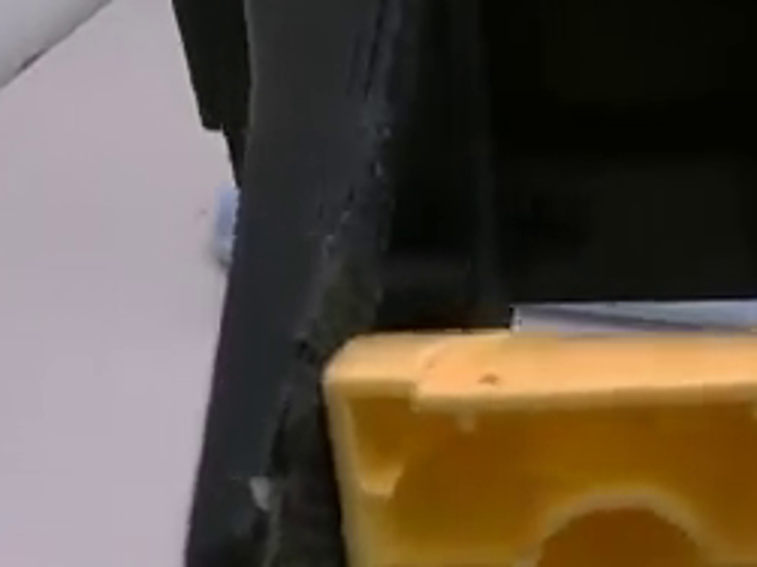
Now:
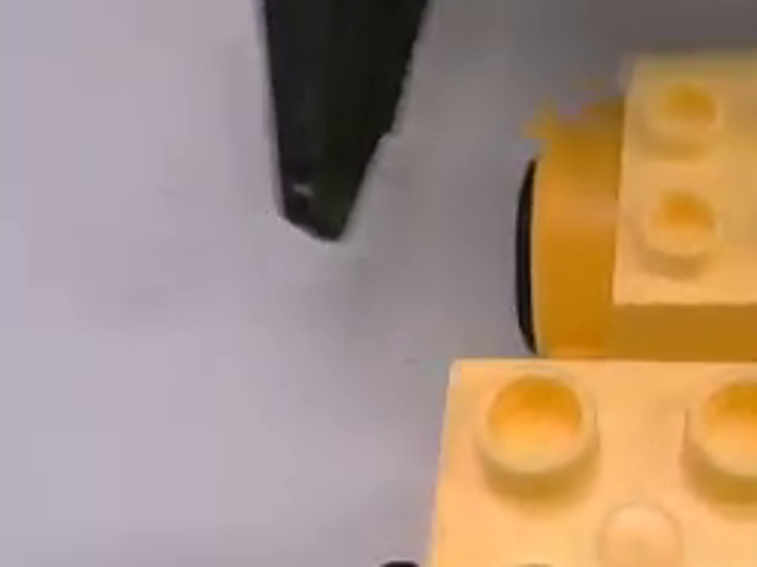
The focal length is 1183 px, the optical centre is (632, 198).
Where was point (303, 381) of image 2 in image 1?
out of view
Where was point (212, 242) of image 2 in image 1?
out of view
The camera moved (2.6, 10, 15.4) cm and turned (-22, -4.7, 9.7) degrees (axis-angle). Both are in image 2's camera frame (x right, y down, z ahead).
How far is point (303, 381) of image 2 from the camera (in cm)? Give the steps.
In image 1: out of view, so can't triangulate
Depth ≈ 17.0 cm
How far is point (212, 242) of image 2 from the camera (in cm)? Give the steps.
In image 1: out of view, so can't triangulate
Depth ≈ 18.6 cm
